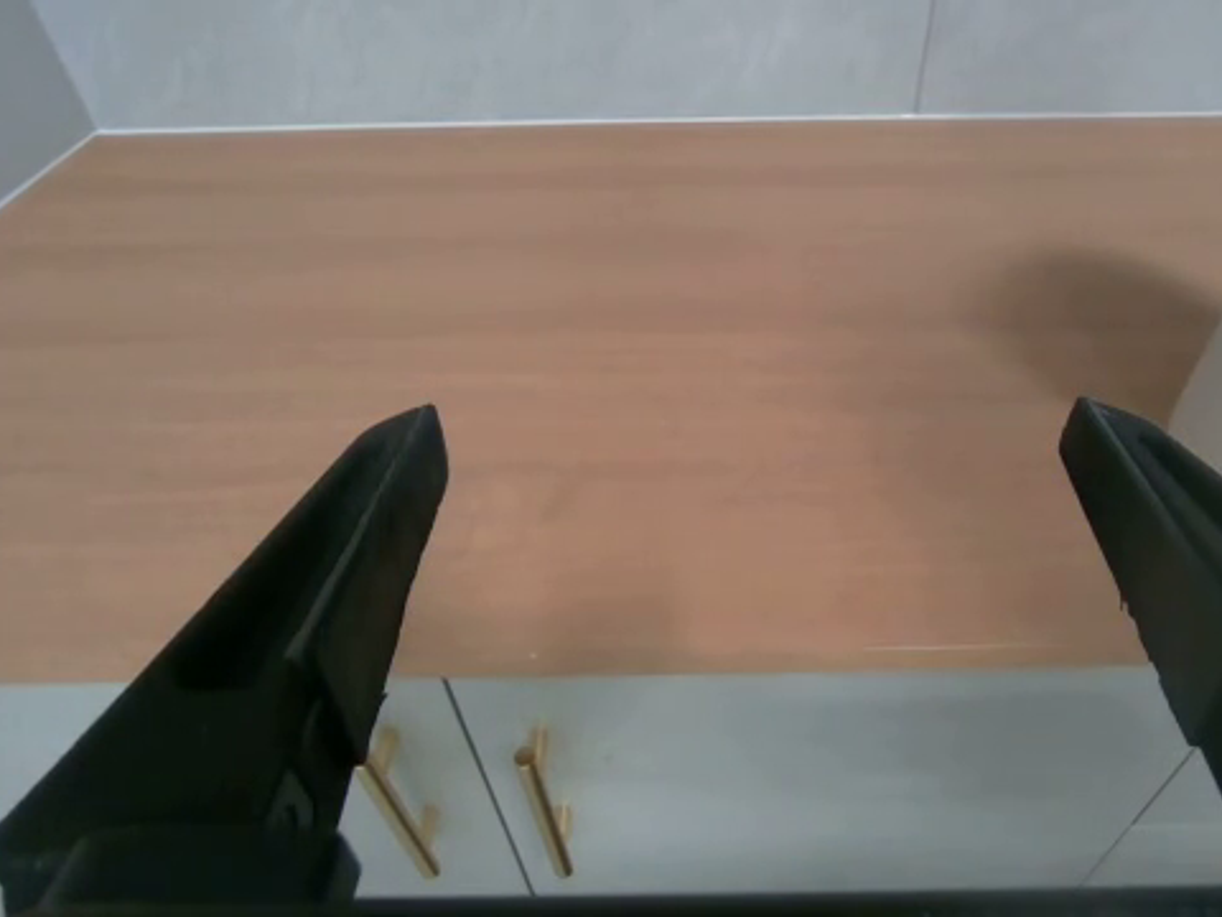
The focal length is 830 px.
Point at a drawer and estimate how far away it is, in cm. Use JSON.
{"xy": [777, 780], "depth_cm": 47.4}
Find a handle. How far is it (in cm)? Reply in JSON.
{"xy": [551, 813], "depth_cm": 44.5}
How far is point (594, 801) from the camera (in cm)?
48.4
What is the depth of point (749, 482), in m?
0.440
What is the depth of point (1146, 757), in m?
0.481
